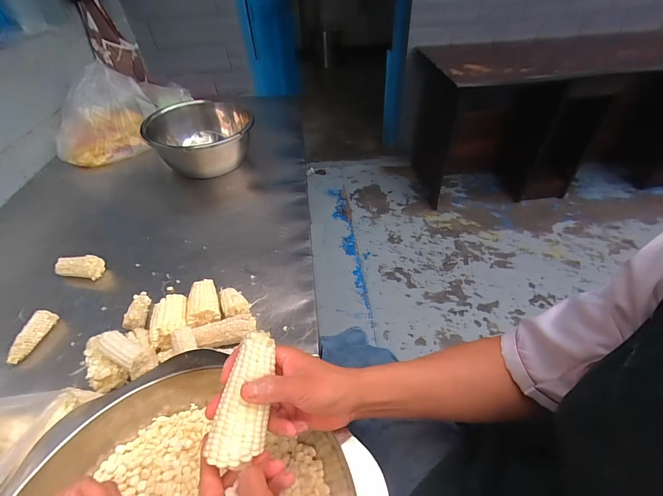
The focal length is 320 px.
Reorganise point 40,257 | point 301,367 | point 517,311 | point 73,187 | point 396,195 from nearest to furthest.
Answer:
point 301,367, point 40,257, point 73,187, point 517,311, point 396,195

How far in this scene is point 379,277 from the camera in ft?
4.852

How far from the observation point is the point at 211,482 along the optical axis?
27.6cm

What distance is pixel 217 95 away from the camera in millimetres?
1834

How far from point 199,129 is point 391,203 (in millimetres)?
1182

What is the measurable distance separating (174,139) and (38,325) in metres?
0.632

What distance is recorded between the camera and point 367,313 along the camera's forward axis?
1.332m

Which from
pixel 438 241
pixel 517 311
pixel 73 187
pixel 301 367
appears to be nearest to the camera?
pixel 301 367

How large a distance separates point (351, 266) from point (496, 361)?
114.3cm

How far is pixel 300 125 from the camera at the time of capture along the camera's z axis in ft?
5.246

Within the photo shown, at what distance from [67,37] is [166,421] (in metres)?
1.395

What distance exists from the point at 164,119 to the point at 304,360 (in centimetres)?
92.0

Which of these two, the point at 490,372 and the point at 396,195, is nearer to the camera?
the point at 490,372

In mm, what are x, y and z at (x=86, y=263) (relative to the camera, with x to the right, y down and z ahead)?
(-499, 31, 660)

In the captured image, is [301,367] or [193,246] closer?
[301,367]

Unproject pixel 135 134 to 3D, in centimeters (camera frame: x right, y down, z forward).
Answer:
(-64.5, -37.3, 106.6)

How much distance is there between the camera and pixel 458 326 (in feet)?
4.220

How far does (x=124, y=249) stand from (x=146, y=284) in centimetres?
12.2

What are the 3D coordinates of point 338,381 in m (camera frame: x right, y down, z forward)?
(0.007, 0.133, 0.323)

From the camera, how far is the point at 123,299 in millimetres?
634

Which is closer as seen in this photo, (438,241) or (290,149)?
(290,149)

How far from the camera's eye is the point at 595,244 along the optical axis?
1.588 m

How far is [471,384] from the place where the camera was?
353 millimetres
